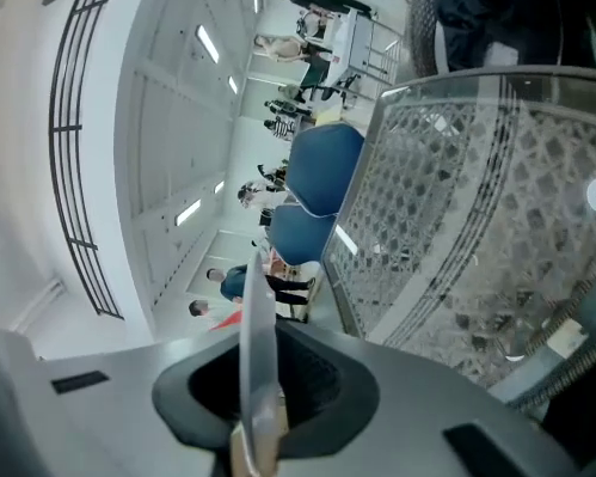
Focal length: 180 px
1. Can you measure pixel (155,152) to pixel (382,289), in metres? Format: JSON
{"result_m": 3.143}
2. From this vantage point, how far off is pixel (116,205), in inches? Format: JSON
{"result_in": 49.6}
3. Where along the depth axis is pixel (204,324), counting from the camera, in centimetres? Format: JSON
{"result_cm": 296.2}
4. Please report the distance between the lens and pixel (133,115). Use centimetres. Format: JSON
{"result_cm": 130.1}
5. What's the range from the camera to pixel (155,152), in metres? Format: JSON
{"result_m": 2.022}
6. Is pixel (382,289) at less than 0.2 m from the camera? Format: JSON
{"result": false}
